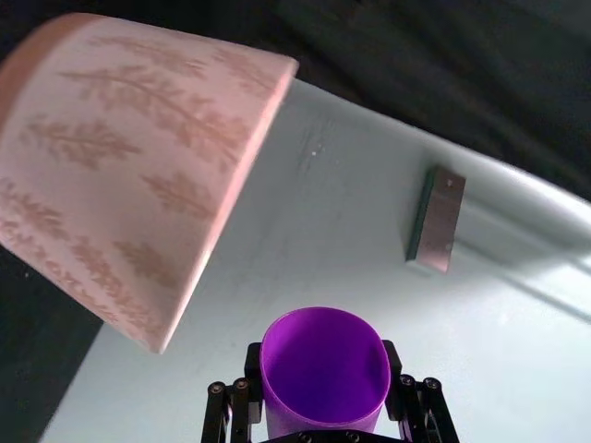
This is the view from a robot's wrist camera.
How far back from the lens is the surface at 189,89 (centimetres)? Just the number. 10.4
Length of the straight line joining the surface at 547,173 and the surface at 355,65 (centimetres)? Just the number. 55.8
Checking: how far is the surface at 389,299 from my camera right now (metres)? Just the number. 0.803
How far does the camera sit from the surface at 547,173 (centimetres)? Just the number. 90.6
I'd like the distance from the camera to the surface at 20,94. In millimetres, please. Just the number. 102
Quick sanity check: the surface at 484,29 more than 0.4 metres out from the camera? yes
